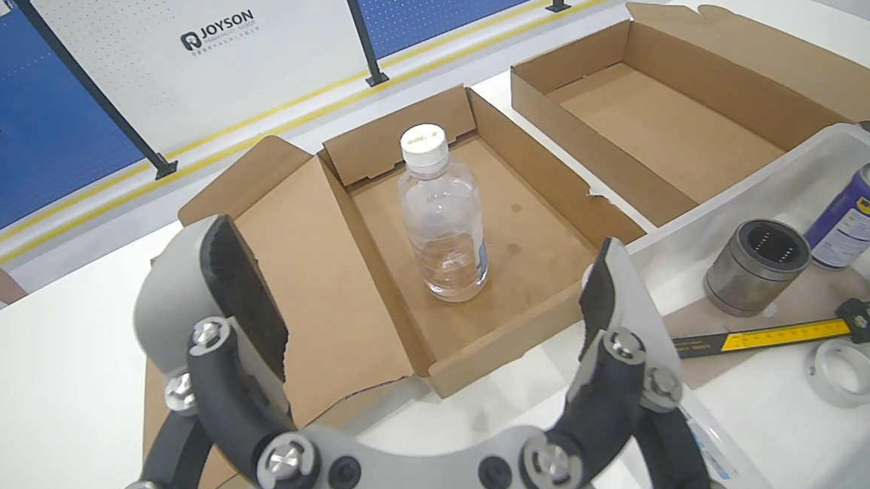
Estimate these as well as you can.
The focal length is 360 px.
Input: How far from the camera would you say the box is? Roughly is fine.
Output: 390 mm
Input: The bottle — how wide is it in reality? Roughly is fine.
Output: 61 mm
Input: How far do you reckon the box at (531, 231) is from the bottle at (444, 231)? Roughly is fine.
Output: 160 mm
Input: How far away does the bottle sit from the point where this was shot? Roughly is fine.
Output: 268 mm
